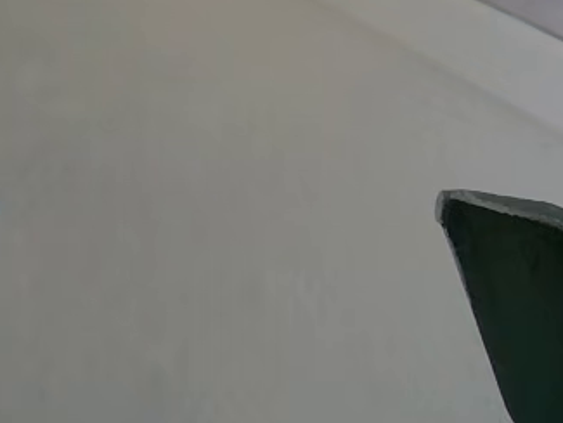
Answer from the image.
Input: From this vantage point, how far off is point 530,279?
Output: ~8.8 centimetres
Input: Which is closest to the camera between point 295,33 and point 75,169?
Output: Point 75,169
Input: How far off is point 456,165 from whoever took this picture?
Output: ~23.1 centimetres
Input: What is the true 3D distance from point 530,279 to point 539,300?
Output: ~0.3 centimetres
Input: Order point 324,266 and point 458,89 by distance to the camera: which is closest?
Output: Point 324,266
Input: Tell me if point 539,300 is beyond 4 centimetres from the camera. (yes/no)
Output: Yes
